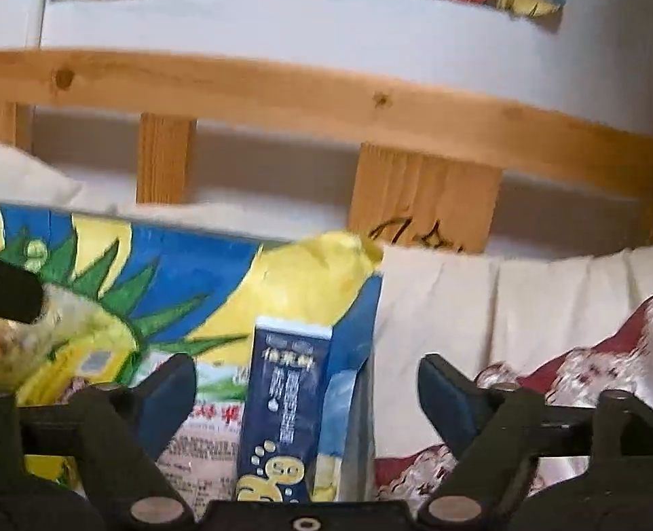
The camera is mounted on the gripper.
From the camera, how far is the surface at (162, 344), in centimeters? 29.2 centimeters
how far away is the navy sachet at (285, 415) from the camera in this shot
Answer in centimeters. 23.2 centimeters
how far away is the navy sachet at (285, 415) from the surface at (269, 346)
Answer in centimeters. 5.5 centimeters
